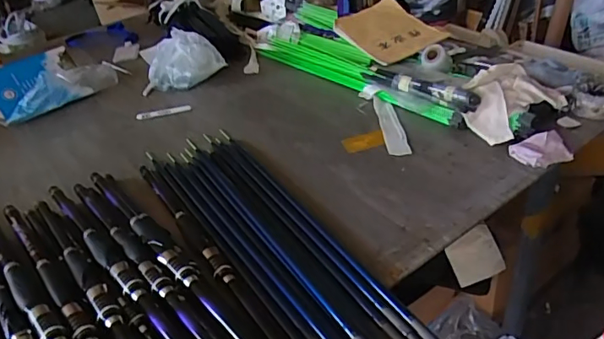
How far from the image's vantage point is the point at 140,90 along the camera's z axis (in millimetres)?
1206

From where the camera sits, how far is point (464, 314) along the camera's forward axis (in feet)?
4.024

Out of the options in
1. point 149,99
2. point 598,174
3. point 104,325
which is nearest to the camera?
point 104,325

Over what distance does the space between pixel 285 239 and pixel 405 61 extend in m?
0.587

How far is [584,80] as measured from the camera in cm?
91.7

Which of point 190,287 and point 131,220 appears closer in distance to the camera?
point 190,287

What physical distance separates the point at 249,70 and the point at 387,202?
64.8 centimetres

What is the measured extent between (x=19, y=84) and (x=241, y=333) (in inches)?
36.60

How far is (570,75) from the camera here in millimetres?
953

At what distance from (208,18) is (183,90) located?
37.9cm

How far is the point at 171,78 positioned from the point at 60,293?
0.691 m

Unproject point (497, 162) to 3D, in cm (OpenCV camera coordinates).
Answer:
(33.4, -1.2, 82.4)

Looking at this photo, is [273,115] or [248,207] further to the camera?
[273,115]

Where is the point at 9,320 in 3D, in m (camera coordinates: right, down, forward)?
(-0.355, 0.183, 0.594)

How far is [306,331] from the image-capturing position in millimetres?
572

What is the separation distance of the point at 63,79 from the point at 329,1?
0.844m

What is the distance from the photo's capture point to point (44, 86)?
1.133 meters

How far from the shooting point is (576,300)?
1.455 meters

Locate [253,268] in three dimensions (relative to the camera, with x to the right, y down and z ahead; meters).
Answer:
(-0.066, 0.137, 0.670)

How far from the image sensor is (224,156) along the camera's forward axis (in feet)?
3.056

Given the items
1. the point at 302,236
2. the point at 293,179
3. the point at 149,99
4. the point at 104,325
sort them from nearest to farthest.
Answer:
the point at 104,325, the point at 302,236, the point at 293,179, the point at 149,99

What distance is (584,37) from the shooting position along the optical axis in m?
2.402

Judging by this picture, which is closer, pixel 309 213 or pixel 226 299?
pixel 226 299
